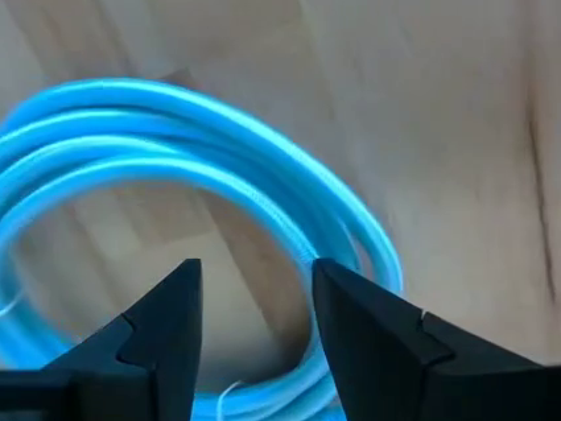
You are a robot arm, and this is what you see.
Guess how far the coil at (139, 100) is from the lens. Don't use digits.
Eleven centimetres
Which would the camera see as farther away: the surface at (156, 276) or the surface at (364, 320)?
The surface at (156, 276)
Work out how far the coil at (139, 100) is from the surface at (54, 182). Don't use digits.
Four centimetres
Give me the range from the camera to the surface at (227, 265). Don't use digits.
Fifteen centimetres
Distance of the surface at (98, 104) relative to the surface at (519, 119)? Don't use digits.
Eleven centimetres
Depth estimate for the surface at (551, 21), please. Don't use digits.
Ten centimetres
From where this photo was taken, how far away is the surface at (54, 182)? Don't use digits.
Twelve centimetres
If I'm looking through this camera, how far away is the surface at (98, 104)? Don't use digits.
Eleven centimetres
